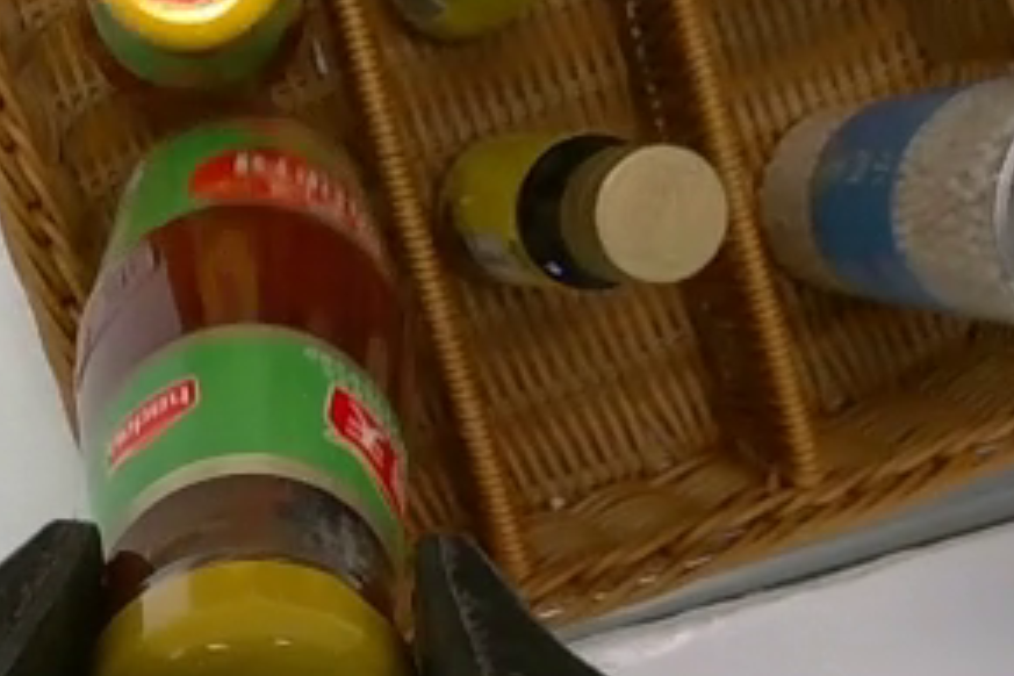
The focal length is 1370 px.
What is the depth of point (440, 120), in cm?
41.6
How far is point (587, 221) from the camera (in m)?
0.278
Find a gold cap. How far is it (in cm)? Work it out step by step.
Location: (649, 203)
Edge pixels: (566, 212), (726, 212)
Size in pixels = 726 - 566 = 160 px
Actual size ≈ 3.2 cm
Distance from the camera = focal length * actual size / size in pixels = 1370 * 3.2 / 160 = 27.4 cm
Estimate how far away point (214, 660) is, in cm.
12.1
